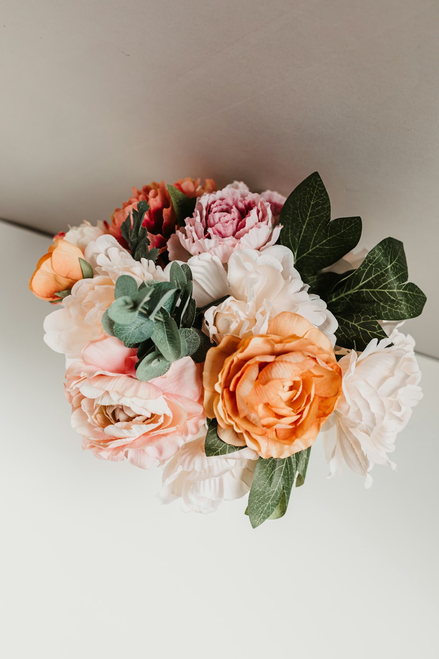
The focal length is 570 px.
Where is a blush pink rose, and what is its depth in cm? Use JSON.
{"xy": [132, 405], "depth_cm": 35.2}
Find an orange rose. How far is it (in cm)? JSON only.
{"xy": [273, 387], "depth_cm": 34.0}
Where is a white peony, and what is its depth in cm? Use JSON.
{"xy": [373, 404], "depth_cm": 38.8}
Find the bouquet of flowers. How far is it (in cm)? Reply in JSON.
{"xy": [230, 341], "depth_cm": 37.1}
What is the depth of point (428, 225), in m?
0.480
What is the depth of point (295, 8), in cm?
37.5
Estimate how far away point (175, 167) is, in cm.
53.8
